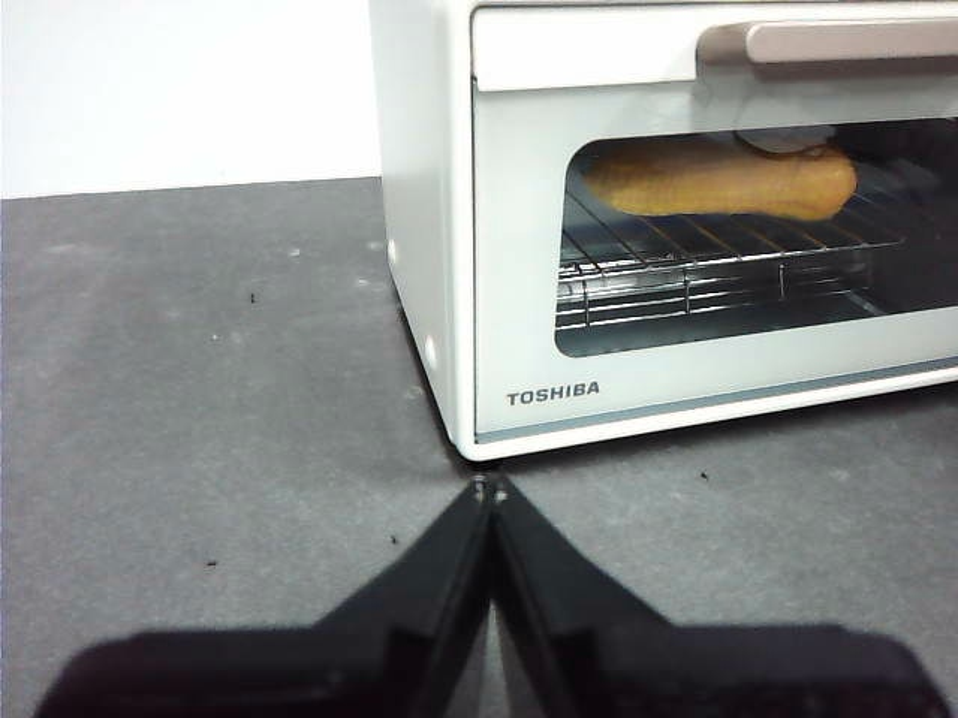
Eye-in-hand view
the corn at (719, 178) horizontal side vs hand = Right.
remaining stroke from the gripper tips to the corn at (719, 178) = 24 cm.
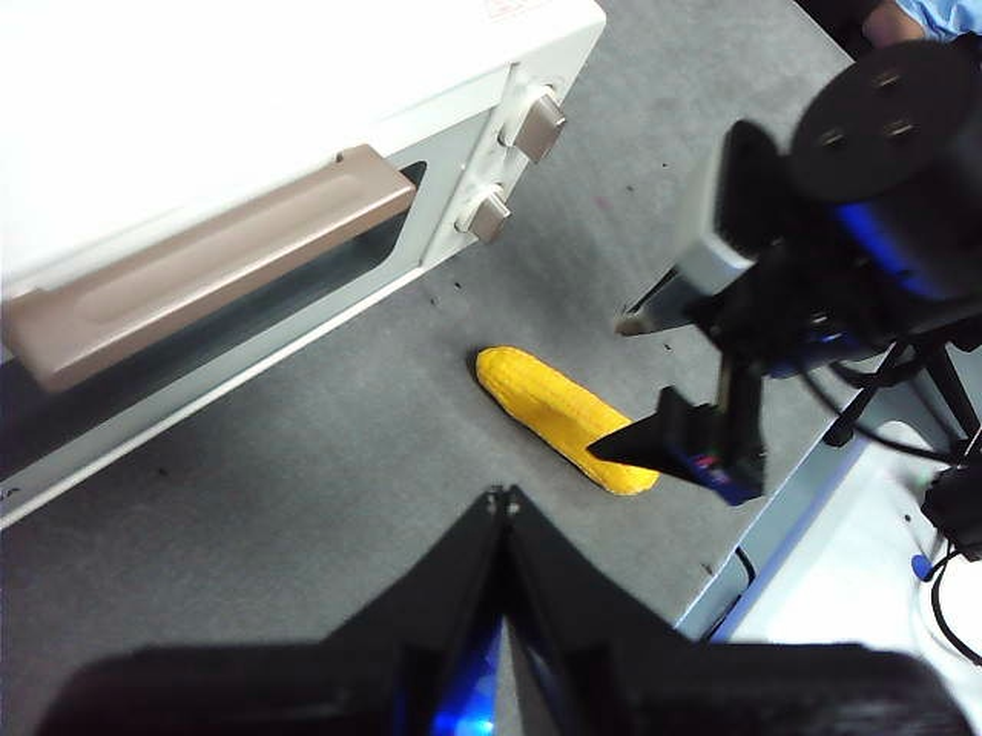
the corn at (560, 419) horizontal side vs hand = Right.
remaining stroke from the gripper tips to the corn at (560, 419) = 29 cm.
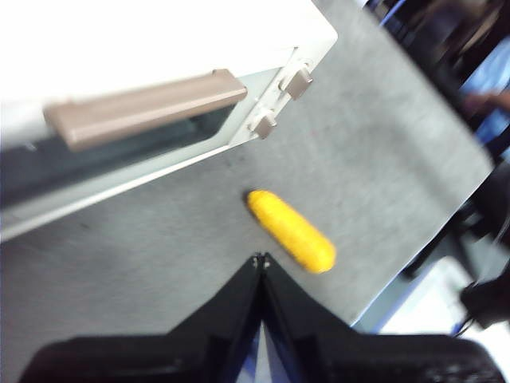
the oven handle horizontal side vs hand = Left.
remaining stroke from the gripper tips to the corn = 29 cm.
